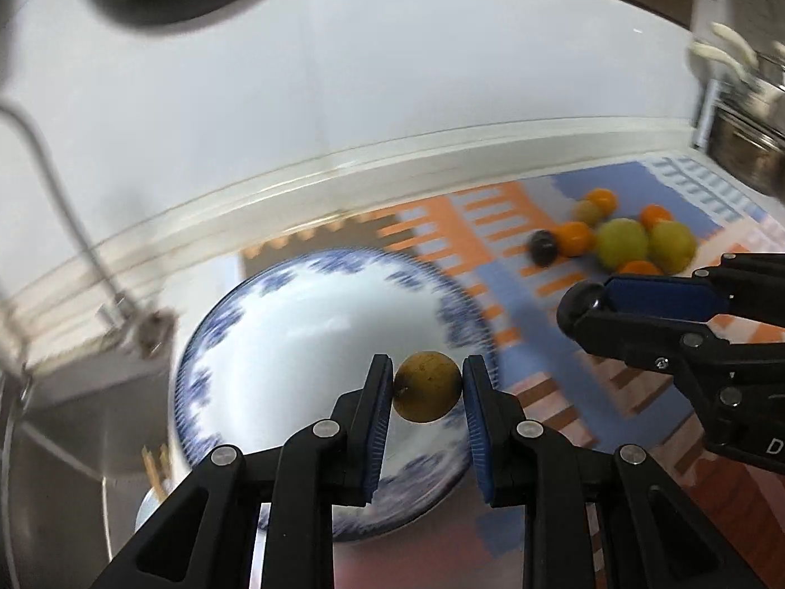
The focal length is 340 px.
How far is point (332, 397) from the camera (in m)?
0.20
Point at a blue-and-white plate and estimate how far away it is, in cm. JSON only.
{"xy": [296, 335], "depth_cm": 23.1}
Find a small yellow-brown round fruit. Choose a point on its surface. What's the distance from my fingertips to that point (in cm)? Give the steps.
Where the fingertips would meet: at (426, 367), depth ≈ 13.1 cm
Small yellow-brown round fruit: at (429, 378), depth ≈ 12.1 cm
Forward = object depth - fingertip depth = 12.1 - 13.1 = -1.0 cm
Right of the fingertips ≈ 0.1 cm
Down from the fingertips ≈ 0.2 cm
Straight-line distance = √(forward² + right² + down²) = √((-1.0)² + 0.1² + 0.2²) = 1.0 cm
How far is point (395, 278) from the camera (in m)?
0.26
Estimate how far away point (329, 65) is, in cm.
25.5
